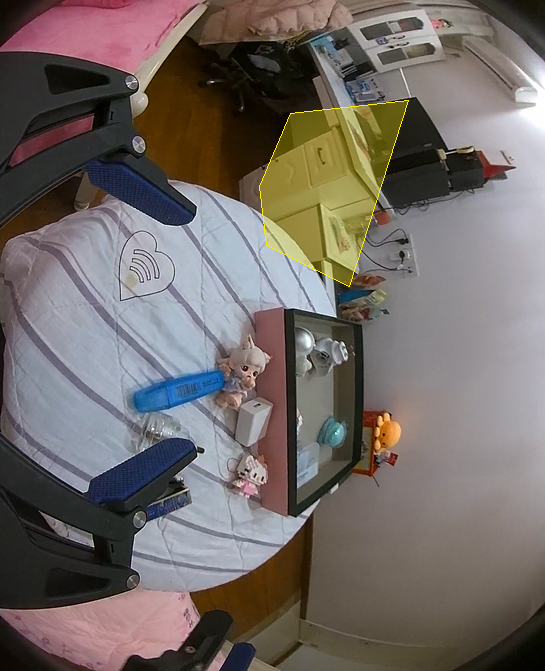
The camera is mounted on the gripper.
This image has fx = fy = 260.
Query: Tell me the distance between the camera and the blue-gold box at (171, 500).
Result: 0.200 m
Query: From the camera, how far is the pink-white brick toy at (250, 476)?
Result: 0.270 m
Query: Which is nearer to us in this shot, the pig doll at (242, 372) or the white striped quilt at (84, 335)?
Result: the white striped quilt
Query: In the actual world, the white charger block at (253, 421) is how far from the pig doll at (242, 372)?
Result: 0.058 m
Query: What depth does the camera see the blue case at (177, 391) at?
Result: 0.226 m
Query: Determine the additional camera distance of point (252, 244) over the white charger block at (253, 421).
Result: 0.061 m
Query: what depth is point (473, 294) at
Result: 1.006 m
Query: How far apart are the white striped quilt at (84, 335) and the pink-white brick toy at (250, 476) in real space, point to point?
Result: 0.234 m
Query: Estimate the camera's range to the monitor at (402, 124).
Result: 1.022 m
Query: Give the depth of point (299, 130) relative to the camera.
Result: 1.759 m
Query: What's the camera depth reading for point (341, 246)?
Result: 1.204 m
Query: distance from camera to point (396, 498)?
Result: 1.198 m
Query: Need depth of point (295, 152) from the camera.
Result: 1.076 m
